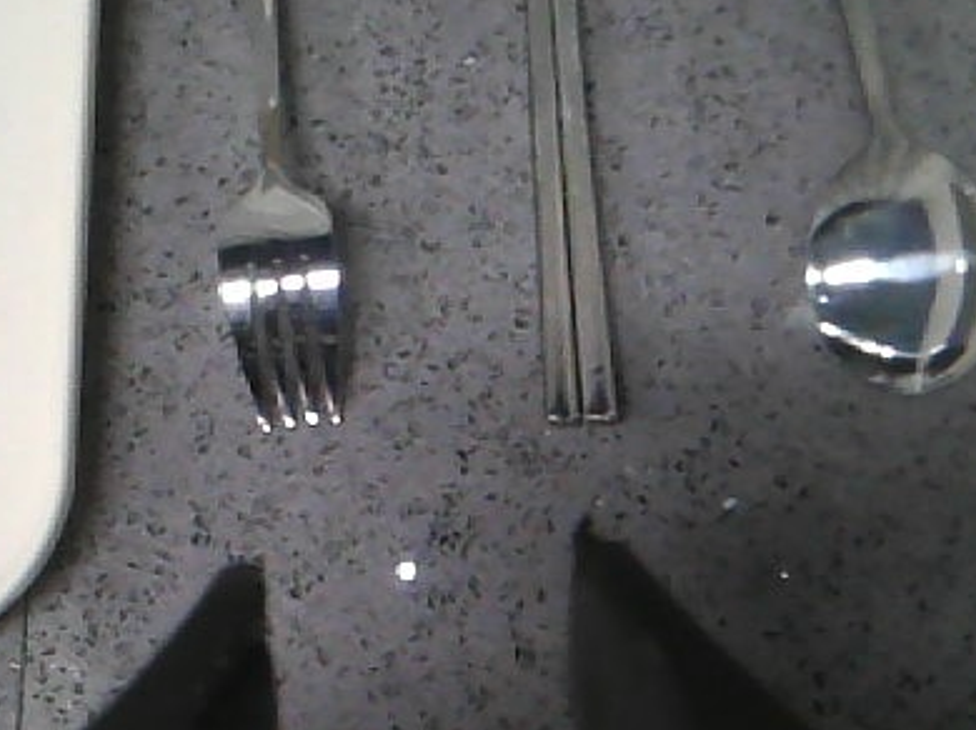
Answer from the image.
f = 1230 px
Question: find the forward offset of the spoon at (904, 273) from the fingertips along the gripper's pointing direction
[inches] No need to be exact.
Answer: The spoon at (904, 273): 5in.

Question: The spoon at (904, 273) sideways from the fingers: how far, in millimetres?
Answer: Should be 95mm to the right.

